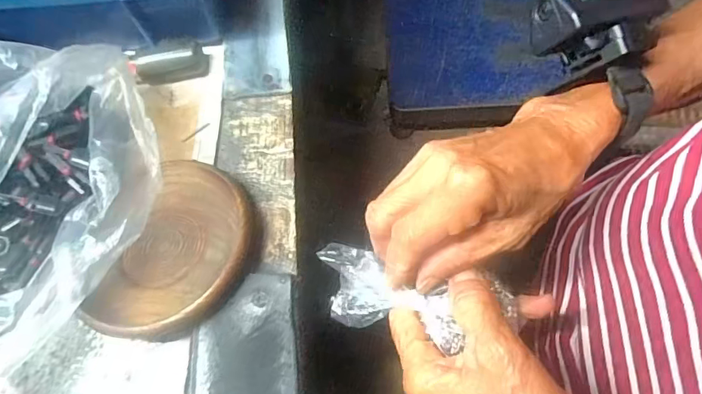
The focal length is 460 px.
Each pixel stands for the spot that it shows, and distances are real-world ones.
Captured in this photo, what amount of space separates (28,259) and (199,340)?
0.426 feet

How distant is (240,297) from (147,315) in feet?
0.172

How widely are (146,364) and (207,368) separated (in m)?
0.043

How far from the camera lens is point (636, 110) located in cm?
24.5

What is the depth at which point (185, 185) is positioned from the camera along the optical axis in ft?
1.024

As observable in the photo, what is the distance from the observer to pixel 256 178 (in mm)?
324

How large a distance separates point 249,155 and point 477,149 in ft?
0.568

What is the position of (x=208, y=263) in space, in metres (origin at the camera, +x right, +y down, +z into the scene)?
(-0.086, 0.041, 0.282)

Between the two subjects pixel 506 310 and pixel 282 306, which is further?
pixel 282 306

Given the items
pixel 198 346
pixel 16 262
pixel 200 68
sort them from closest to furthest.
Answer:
pixel 198 346 → pixel 16 262 → pixel 200 68

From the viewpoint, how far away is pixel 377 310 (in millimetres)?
262

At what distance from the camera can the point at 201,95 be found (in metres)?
0.353

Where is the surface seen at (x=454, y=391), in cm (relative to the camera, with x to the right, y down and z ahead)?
(4.7, 8.8, 21.1)

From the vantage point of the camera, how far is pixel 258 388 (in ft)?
0.826

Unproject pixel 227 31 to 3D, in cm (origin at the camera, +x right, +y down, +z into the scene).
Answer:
(-9.7, -13.1, 36.7)

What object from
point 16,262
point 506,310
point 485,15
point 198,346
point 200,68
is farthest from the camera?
point 485,15

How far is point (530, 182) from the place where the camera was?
21.4 cm

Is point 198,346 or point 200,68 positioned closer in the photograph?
point 198,346

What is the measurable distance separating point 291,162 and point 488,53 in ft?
2.772

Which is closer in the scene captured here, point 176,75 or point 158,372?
point 158,372

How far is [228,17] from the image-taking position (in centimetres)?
36.6

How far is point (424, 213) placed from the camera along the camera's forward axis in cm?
21.9

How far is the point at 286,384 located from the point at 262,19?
275 millimetres
